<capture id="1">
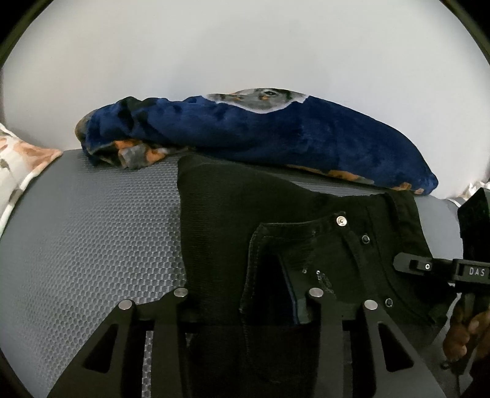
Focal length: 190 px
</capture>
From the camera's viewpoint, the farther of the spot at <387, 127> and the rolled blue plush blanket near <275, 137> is the spot at <387, 127>.
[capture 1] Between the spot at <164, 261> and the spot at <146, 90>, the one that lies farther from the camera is the spot at <146, 90>.
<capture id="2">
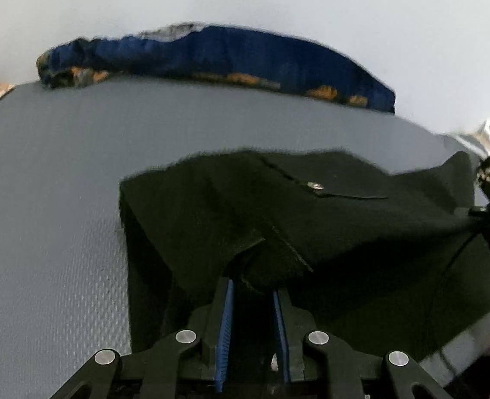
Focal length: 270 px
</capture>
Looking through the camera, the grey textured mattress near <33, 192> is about 22.8 centimeters away.
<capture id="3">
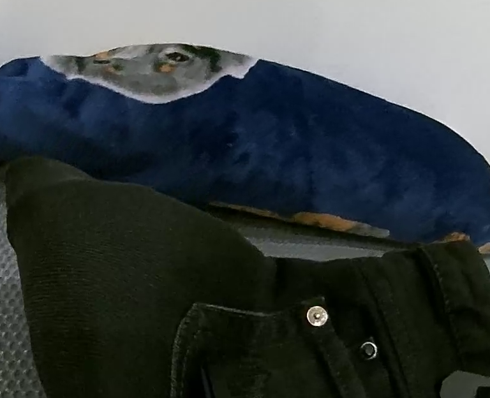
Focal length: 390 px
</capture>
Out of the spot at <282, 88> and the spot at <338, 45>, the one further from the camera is the spot at <338, 45>.
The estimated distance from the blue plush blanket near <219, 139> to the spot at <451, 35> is 31.7 centimeters.
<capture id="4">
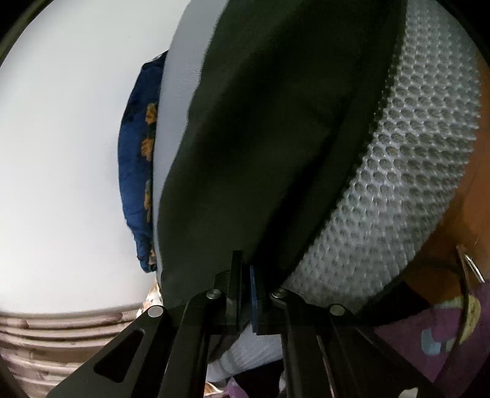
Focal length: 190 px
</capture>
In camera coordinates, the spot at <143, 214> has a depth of 56.7 centimeters.
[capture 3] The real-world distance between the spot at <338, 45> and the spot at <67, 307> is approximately 34.1 centimeters.
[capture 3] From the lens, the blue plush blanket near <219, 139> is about 24.9 centimeters away.
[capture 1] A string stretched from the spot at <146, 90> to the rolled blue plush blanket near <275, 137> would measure 23.1 centimeters.
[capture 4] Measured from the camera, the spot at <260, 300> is 7.7 centimeters away.
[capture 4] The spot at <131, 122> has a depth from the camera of 39.4 centimeters.
